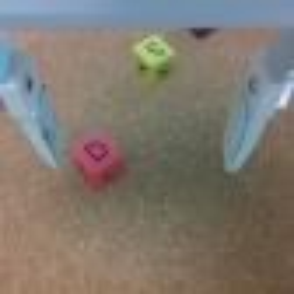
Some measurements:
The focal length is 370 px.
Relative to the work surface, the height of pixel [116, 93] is 0.0 inches.
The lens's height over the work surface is 12.9 inches.
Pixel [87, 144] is 1.4 inches above the work surface.
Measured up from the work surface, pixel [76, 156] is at 1.4 inches.
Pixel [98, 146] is 1.4 inches above the work surface.
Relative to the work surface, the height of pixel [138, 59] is 1.1 inches.
